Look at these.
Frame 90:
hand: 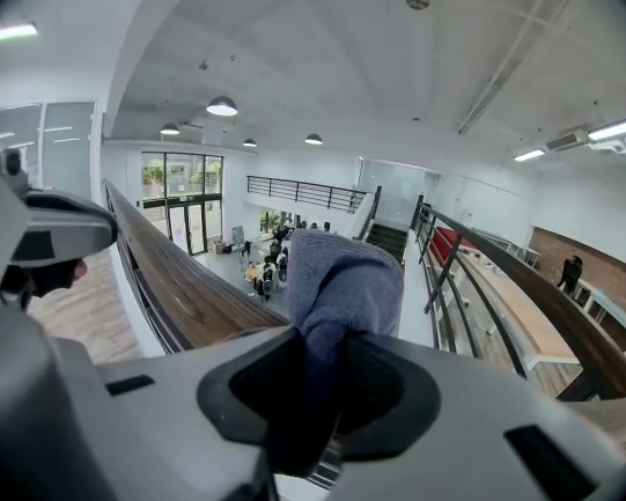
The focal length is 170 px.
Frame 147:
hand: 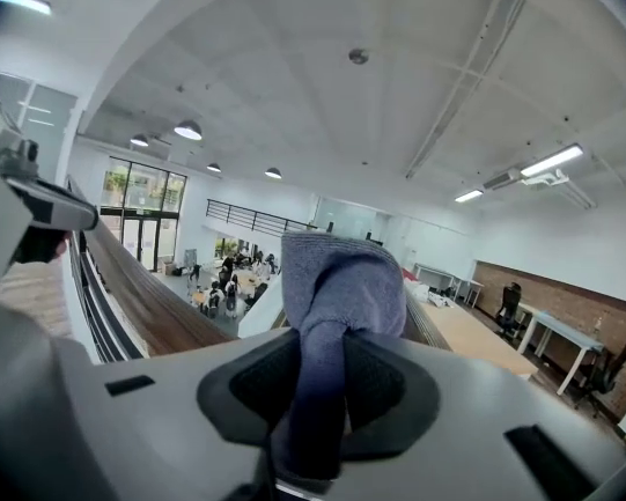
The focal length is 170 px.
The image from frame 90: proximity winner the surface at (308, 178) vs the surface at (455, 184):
The surface at (455, 184).
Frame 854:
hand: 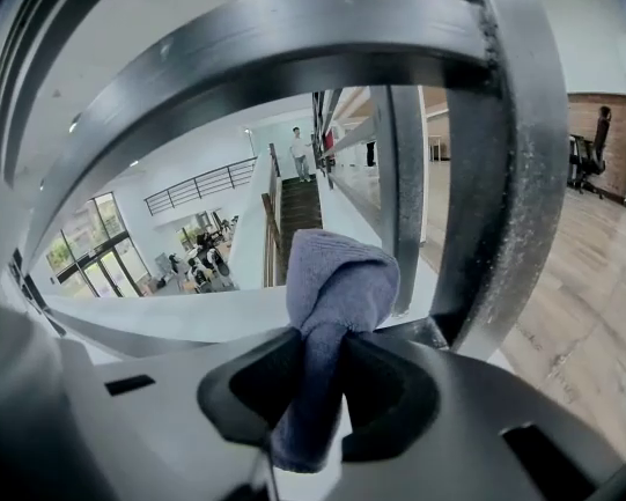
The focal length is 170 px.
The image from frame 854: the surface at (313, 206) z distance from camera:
4.86 m.
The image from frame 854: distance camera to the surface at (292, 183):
5.47 m.
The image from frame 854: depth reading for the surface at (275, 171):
5.41 m.
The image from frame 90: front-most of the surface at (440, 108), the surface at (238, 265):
The surface at (440, 108).
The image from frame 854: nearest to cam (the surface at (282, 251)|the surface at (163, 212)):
The surface at (282, 251).
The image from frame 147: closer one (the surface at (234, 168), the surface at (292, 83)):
The surface at (292, 83).
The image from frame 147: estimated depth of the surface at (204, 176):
7.24 m.
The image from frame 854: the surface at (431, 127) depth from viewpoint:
4.02 m.
